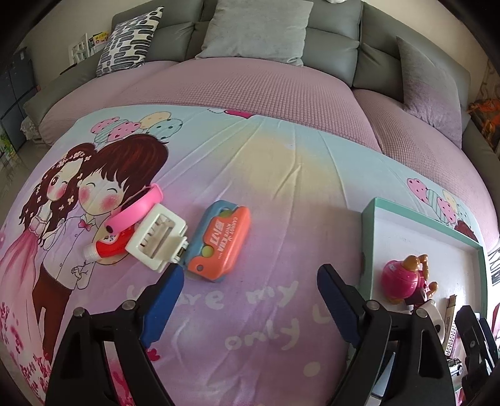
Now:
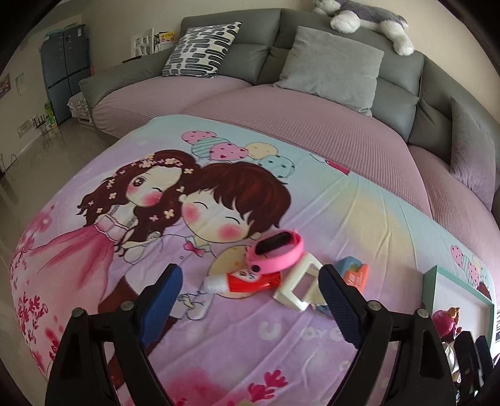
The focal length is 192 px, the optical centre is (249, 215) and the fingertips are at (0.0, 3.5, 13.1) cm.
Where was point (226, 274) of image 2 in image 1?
[96, 241]
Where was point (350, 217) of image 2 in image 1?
[237, 158]
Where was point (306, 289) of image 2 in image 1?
[160, 245]
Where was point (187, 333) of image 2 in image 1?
[77, 302]
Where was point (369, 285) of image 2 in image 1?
[261, 233]
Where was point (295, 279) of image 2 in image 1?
[141, 234]
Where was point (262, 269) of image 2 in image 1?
[113, 229]
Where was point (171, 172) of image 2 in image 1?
[75, 164]
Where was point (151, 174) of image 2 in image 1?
[62, 171]
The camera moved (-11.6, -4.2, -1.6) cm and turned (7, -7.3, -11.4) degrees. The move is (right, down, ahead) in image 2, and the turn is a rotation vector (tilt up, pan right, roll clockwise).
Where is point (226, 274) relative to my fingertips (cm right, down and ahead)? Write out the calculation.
In image 1: (96, 241)
Lens distortion: too large to triangulate
Depth: about 17.8 cm
Right of the camera: about -2.2 cm
Down from the camera: about 5.7 cm
Offset = (right, down, depth) - fingertips = (-2.2, 5.7, 17.8) - (0.0, 3.5, 13.1) = (-2.2, 2.2, 4.7) cm
Between the fingers? no
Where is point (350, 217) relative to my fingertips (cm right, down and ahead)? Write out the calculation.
In image 1: (237, 158)
Lens distortion: too large to triangulate
Depth: about 24.5 cm
Right of the camera: about 14.3 cm
Down from the camera: about 0.3 cm
Offset = (right, down, depth) - fingertips = (14.3, 0.3, 24.5) - (0.0, 3.5, 13.1) = (14.3, -3.2, 11.4) cm
Between the fingers? no
